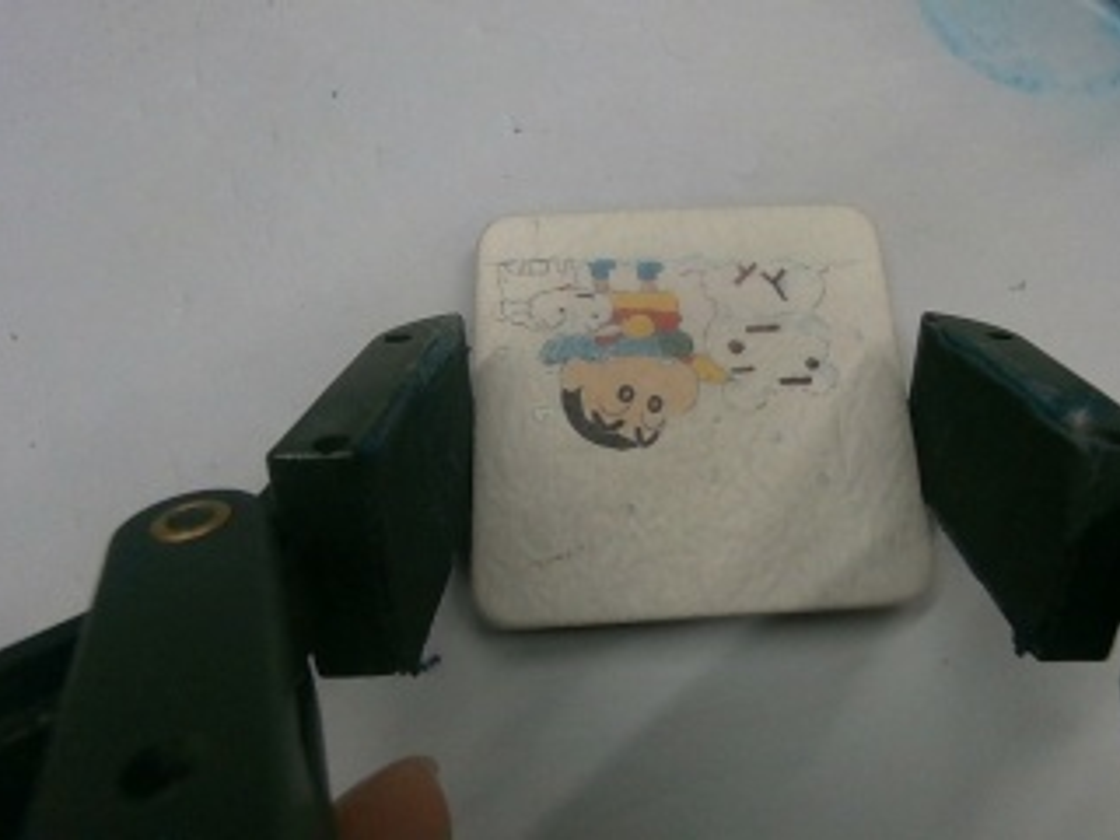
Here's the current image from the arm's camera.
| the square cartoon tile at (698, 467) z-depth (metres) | 0.095 |
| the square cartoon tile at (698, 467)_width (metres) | 0.055 |
